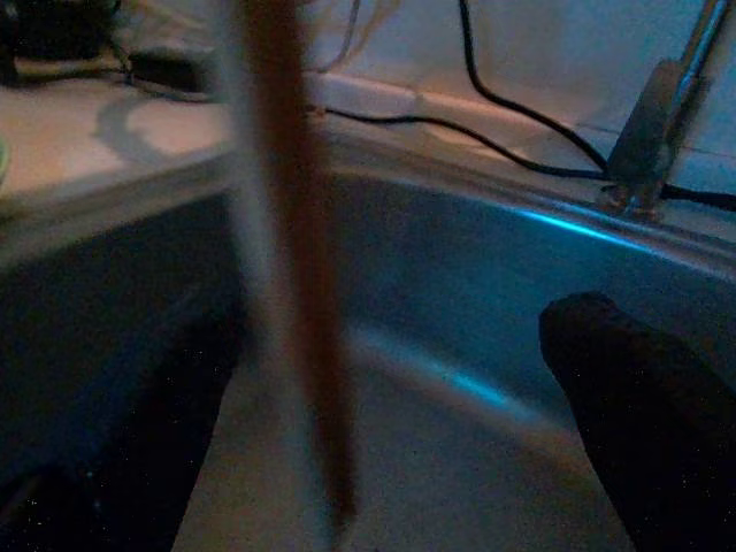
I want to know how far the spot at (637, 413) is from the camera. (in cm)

About 7.2 cm

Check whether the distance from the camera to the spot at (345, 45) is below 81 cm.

Yes

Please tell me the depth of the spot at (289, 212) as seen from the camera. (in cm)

About 6.1 cm

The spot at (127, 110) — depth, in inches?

About 16.8 in

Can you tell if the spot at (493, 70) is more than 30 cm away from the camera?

Yes

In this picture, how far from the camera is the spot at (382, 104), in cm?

About 43.6 cm

